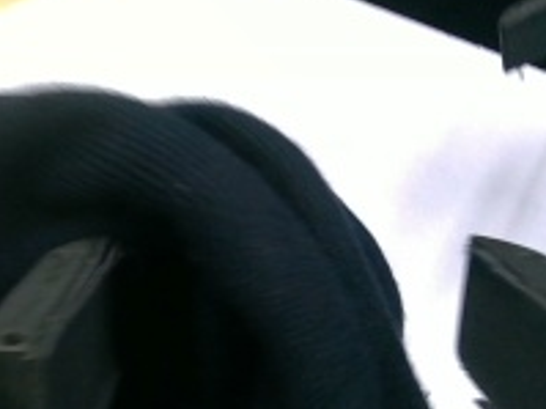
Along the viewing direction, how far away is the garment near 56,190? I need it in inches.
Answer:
3.7 inches or so.
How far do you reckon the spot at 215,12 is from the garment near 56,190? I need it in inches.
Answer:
Approximately 14.6 inches.
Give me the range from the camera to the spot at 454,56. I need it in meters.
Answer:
About 0.437 meters.
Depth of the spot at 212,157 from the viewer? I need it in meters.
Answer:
Depth: 0.090 meters.
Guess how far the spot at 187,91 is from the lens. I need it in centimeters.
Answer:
That's 36.3 centimeters.
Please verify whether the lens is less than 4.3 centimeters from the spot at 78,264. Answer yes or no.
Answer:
no
